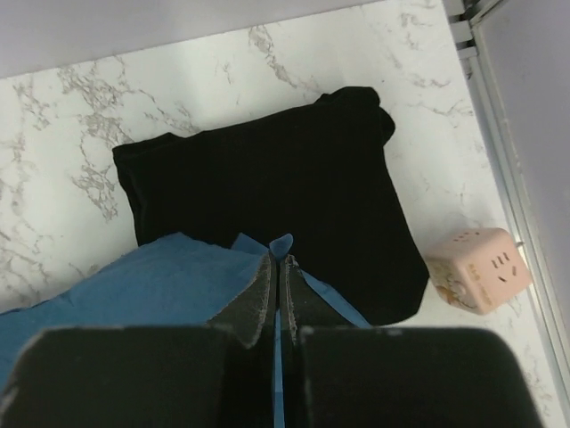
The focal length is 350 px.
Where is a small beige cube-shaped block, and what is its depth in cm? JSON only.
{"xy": [477, 267], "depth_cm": 28.4}
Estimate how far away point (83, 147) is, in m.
0.29
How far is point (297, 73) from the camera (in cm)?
32.7
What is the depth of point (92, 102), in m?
0.30
